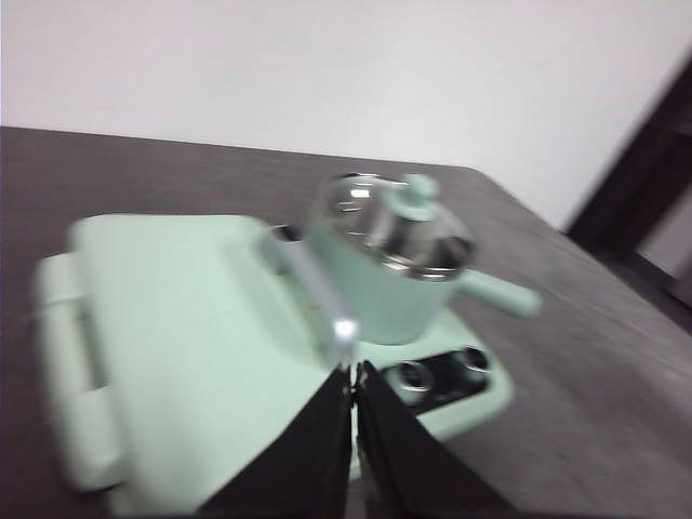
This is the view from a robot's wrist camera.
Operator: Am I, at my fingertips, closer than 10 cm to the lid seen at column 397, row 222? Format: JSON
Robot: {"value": false}
